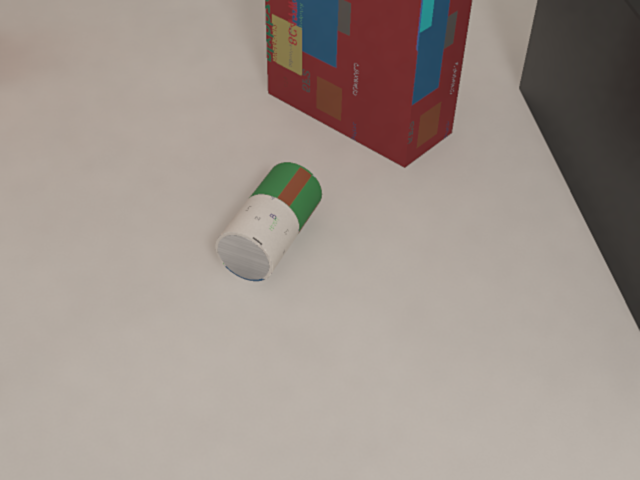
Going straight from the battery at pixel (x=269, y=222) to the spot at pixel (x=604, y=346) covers 14.0 cm.
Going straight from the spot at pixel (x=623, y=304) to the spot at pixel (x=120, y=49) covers 30.4 cm.
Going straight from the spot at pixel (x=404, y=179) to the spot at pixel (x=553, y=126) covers 7.8 cm.
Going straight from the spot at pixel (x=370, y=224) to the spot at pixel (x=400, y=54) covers 7.5 cm.
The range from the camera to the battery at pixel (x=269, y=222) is 34.0 cm.
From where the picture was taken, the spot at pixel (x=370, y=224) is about 37.6 cm away.
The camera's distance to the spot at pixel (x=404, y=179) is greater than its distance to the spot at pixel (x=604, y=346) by 7.2 cm.
